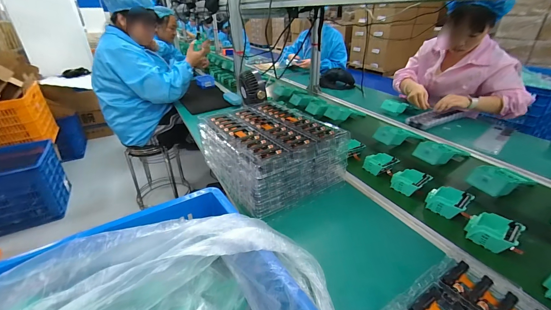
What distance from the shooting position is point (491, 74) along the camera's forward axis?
1170mm

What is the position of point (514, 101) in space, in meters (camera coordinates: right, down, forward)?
(1.042, -0.233, 1.136)

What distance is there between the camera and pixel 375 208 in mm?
648

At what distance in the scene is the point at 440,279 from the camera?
419 millimetres

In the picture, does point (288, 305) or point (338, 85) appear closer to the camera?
point (288, 305)

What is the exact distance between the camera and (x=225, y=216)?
1.650ft

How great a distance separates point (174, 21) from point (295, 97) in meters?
1.405

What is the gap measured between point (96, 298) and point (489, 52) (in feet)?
5.340

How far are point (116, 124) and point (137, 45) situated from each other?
1.451 ft

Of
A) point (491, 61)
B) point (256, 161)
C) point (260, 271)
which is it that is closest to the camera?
point (260, 271)

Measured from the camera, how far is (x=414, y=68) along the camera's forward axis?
1410mm

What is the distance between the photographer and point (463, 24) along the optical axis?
1.120 metres

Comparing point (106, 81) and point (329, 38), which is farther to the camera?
point (329, 38)

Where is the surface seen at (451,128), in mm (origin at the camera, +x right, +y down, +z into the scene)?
(755, -115, 1114)

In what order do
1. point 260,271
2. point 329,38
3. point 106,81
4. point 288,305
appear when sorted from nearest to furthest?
1. point 288,305
2. point 260,271
3. point 106,81
4. point 329,38

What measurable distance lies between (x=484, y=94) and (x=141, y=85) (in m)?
1.648

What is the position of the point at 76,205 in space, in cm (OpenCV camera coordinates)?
(-150.0, 38.0, 196.0)

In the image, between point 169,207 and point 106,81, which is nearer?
point 169,207

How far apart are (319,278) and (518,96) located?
1.278 meters

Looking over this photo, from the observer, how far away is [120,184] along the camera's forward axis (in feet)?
7.027

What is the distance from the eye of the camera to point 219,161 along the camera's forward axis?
739mm

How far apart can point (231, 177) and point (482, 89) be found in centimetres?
124.5

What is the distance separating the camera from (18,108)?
5.853 ft
